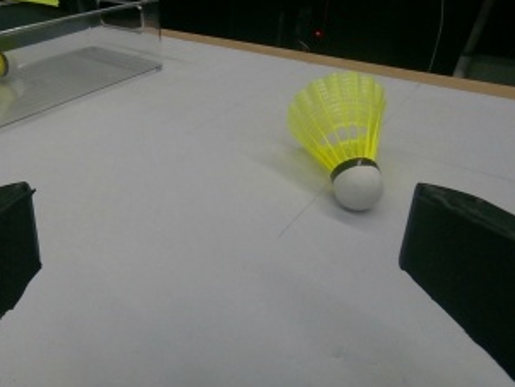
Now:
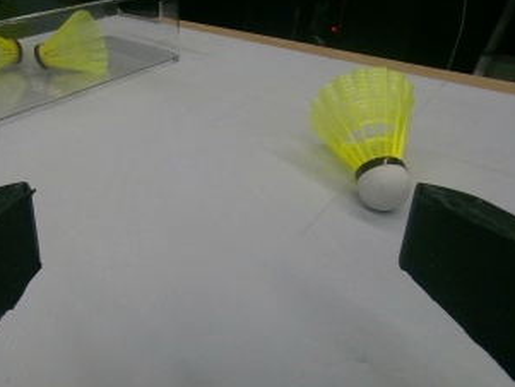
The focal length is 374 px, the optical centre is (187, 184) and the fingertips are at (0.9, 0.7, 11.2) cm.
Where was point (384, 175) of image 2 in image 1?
[357, 176]
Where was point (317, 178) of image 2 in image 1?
[295, 181]
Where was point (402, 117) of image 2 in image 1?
[374, 119]
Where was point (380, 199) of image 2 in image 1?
[355, 199]
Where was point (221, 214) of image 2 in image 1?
[203, 218]
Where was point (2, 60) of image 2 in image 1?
out of view
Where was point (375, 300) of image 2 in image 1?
[352, 297]
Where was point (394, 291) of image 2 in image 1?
[370, 288]
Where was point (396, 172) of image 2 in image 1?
[368, 172]
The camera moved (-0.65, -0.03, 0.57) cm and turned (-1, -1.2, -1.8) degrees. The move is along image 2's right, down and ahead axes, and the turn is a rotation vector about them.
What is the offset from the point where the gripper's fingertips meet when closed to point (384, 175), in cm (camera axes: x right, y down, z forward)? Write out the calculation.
Match in image 1: (357, 176)
Lens distortion: small
Corrected for the turn = (357, 176) rotated by (1, 1.2, 1.8) degrees = (367, 175)
Parallax in x = 367 - 384 = -17 px
Pixels from centre = 367 - 187 = 180 px
Depth = (focal length * move right - pixels from centre * move ahead) / parallax = (374 * (-0.65) - 180 * 0.57) / (-17) = (-243.1 - 102.6) / (-17) = -345.7 / (-17) = 20.3 cm
Right of the camera: about 10.8 cm
Down from the camera: about -0.5 cm
Offset = (right, down, depth) - fingertips = (10.8, -0.5, 20.3) - (0.9, 0.7, 11.2) = (9.9, -1.2, 9.1) cm
Would closing now pinch that exact spot? no
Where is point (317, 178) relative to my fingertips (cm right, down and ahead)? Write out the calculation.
Match in image 1: (295, 181)
Lens distortion: small, but there's too little parallax to triangulate reliably
Depth by eye: about 23.8 cm
Right of the camera = (x - centre x) * depth / focal length = (317 - 187) * 23.8 / 374 = 8.3 cm
Down from the camera = (y - centre y) * depth / focal length = (178 - 184) * 23.8 / 374 = -0.4 cm
Offset = (right, down, depth) - fingertips = (8.3, -0.4, 23.8) - (0.9, 0.7, 11.2) = (7.4, -1.1, 12.6) cm
Would closing now pinch that exact spot? no
